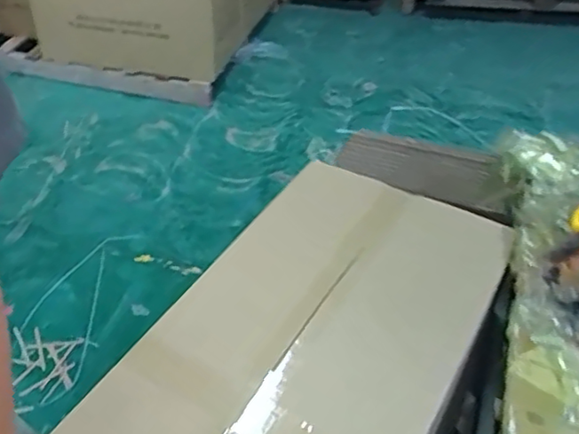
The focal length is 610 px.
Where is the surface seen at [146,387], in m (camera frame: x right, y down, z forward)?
(-0.147, 0.173, 0.614)

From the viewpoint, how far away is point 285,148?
2265mm

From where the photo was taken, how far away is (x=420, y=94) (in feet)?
8.230

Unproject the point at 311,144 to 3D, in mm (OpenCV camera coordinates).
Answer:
(72, -266, 2234)

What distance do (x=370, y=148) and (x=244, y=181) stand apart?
0.919 meters

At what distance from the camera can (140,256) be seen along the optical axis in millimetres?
1740

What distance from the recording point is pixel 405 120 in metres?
2.386

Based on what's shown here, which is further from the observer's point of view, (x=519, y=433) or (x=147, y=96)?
(x=147, y=96)

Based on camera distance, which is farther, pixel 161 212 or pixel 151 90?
pixel 151 90

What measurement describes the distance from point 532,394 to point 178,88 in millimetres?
1893

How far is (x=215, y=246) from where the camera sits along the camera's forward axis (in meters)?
1.765

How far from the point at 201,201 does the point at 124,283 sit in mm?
371

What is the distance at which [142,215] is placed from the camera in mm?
1904

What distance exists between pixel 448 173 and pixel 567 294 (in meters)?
0.416

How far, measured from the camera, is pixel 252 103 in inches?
92.70

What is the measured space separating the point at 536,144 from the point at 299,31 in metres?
2.053

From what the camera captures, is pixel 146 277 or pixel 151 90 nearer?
pixel 146 277

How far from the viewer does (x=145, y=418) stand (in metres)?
0.615

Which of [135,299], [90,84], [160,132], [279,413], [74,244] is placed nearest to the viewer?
[279,413]

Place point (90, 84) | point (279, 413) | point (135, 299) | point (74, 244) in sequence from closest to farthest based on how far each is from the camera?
1. point (279, 413)
2. point (135, 299)
3. point (74, 244)
4. point (90, 84)

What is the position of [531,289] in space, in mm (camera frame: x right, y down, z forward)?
(265, 80, 713)

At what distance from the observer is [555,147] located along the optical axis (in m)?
0.863

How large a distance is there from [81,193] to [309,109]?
2.842ft
